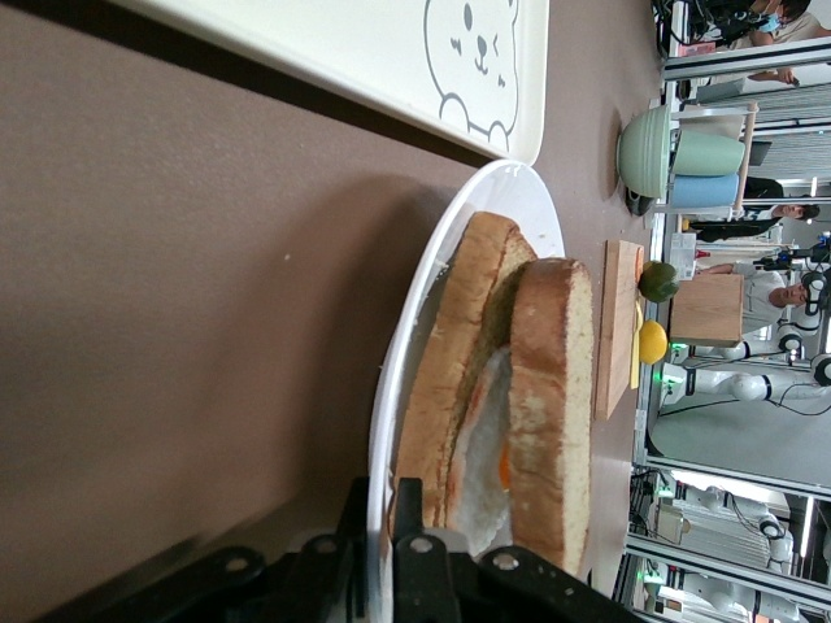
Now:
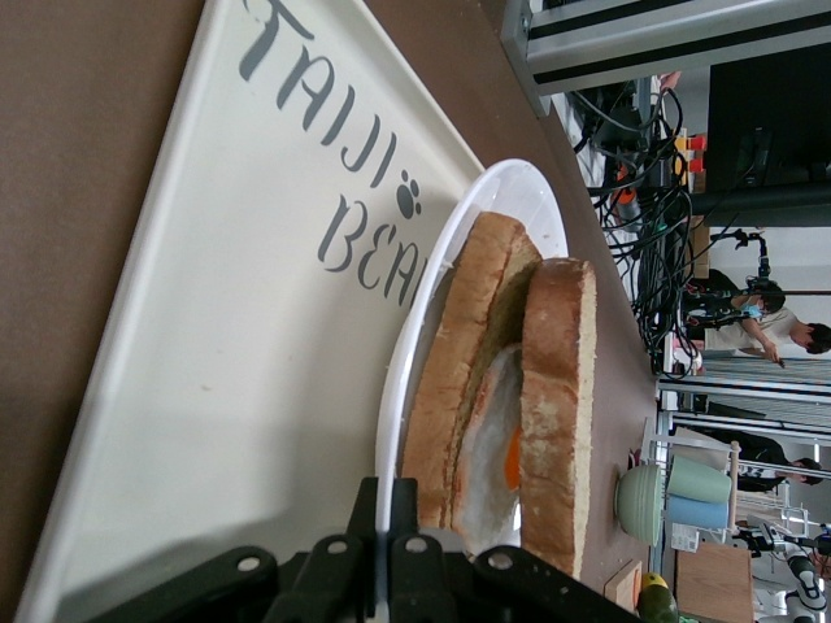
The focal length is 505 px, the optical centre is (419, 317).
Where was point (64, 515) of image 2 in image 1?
out of view
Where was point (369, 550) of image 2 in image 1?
on the gripper
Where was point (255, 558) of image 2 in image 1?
on the gripper
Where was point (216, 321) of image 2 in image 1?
out of view
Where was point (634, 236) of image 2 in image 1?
out of view
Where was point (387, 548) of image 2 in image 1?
on the gripper
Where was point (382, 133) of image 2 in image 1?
out of view
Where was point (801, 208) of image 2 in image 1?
out of view
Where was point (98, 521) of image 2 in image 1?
out of view
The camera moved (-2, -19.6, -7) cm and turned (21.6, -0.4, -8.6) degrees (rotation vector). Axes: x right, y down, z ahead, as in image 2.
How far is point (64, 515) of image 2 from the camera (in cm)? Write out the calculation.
Match in image 1: out of view, so can't triangulate
Depth by eye: about 9.8 cm
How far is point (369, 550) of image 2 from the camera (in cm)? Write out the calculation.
Match in image 1: it moves with the camera, so can't triangulate
Depth by eye: about 12.7 cm
